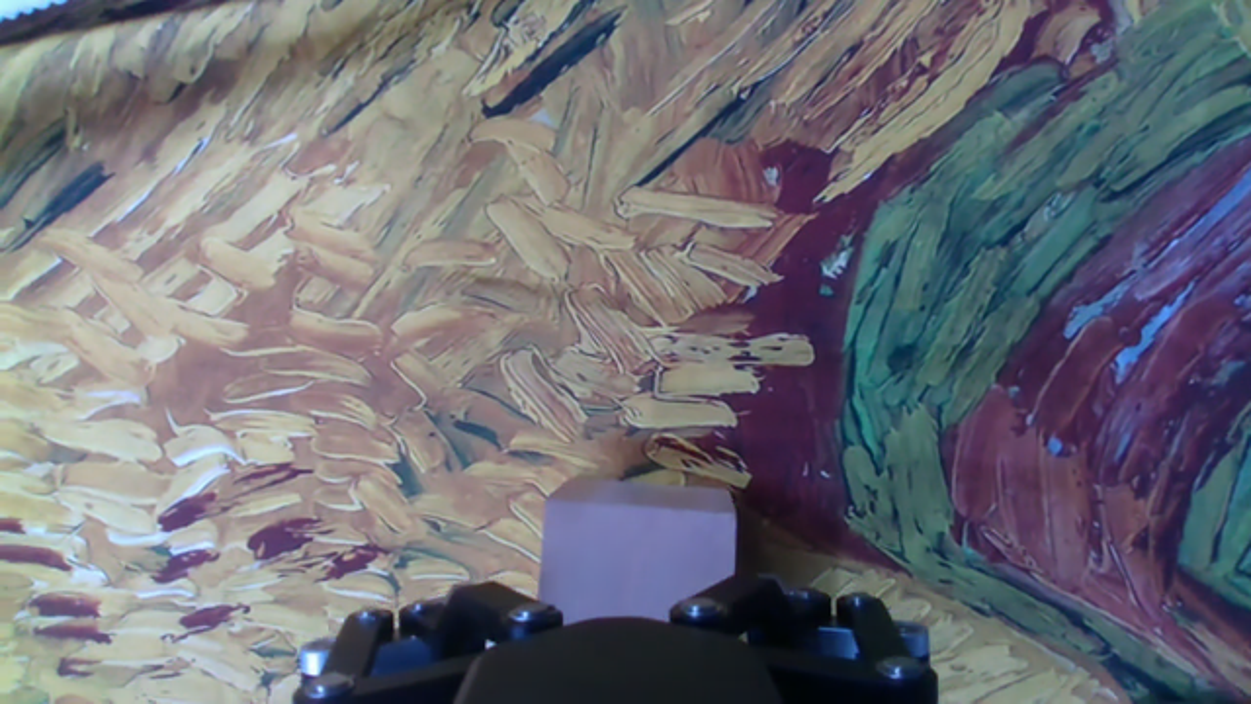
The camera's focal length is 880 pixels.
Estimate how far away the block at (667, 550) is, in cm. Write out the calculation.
Actual span: about 5.8 cm
Endpoints: (542, 550), (735, 550)
Span in pixels = 735 - 542 = 193 px
Depth = focal length * actual span / span in pixels = 880 * 5.8 / 193 = 26.4 cm
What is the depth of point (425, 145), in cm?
33.8
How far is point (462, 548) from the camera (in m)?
0.329
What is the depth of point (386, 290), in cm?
33.7
